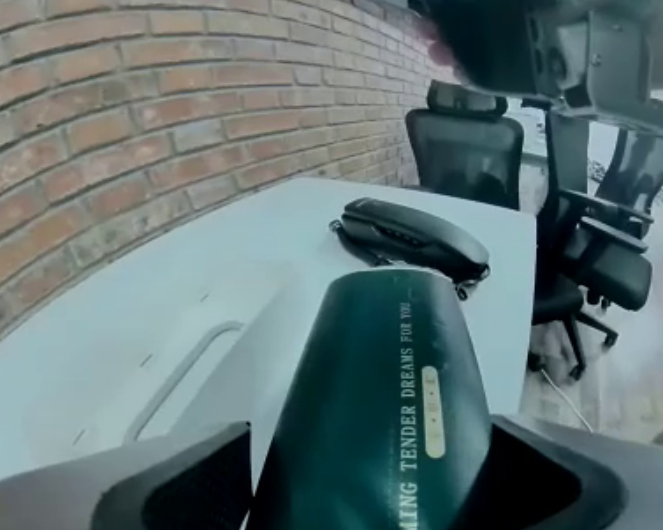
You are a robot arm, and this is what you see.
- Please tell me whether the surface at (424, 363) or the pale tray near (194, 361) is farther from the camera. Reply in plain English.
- The pale tray near (194, 361).
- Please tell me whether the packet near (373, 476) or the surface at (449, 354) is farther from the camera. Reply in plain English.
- The surface at (449, 354).
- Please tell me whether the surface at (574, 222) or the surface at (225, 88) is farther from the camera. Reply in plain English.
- The surface at (574, 222).
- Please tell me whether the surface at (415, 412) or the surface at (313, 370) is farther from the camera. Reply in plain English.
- The surface at (313, 370).
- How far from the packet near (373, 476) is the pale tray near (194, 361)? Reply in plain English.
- Close to 196 mm.
